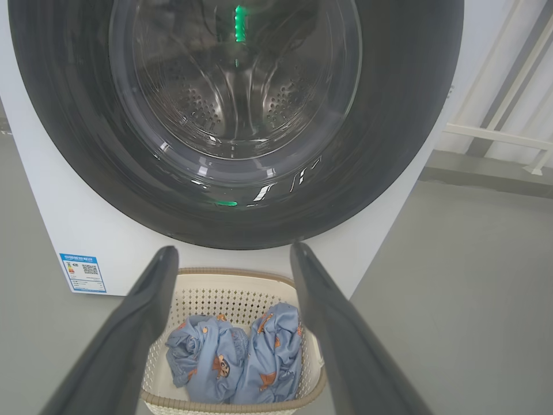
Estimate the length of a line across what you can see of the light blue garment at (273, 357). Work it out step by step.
True size ~ 8.5 cm
Opposite edges: (248, 350), (301, 365)
Size in the image = sqrt((301 - 248)**2 + (365 - 350)**2) = 55 px
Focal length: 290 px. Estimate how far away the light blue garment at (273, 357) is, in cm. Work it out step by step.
Depth = focal length * true size / size in the image = 290 * 8.5 / 55 = 44.8 cm
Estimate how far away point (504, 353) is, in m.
0.58
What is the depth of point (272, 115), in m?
0.41
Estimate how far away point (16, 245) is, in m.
0.67
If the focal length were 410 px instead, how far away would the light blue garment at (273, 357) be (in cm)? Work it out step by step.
Depth = focal length * true size / size in the image = 410 * 8.5 / 55 = 63.4 cm
